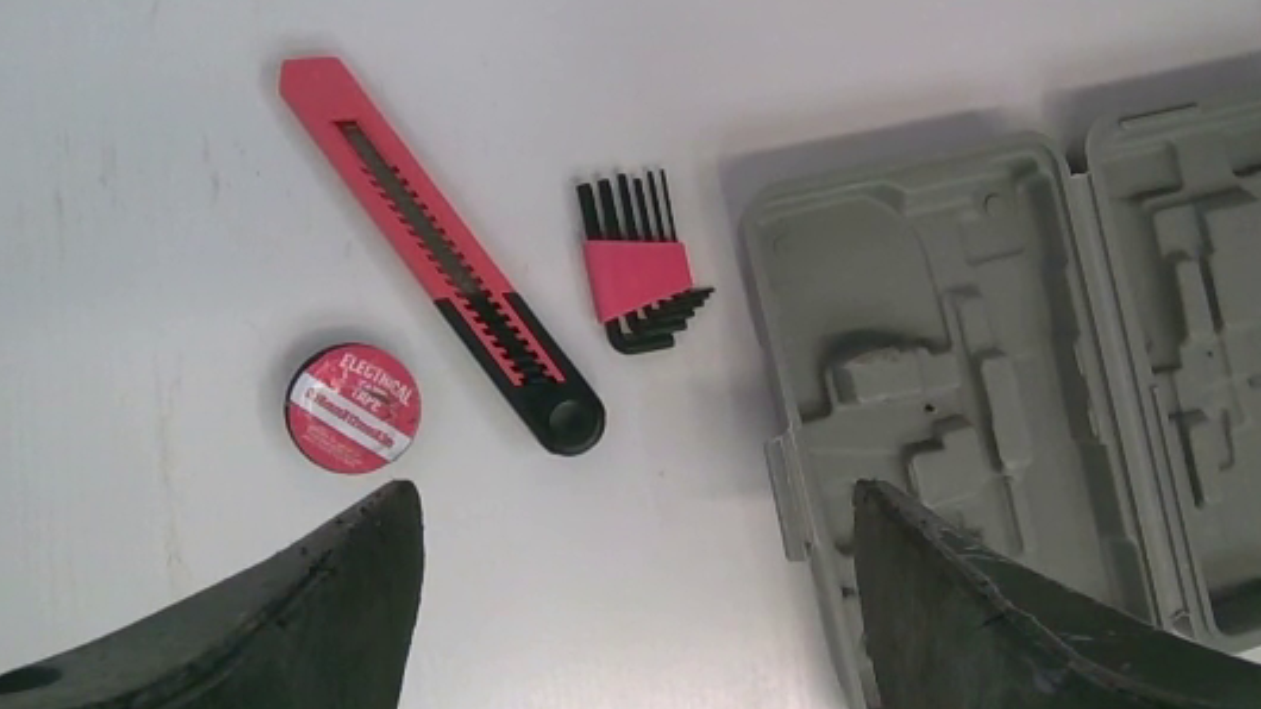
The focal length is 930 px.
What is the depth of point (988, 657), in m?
0.09
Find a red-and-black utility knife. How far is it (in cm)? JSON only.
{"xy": [353, 136], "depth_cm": 30.2}
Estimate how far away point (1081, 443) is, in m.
0.34
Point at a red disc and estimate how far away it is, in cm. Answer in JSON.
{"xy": [353, 400], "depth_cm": 29.9}
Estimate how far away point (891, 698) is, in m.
0.13
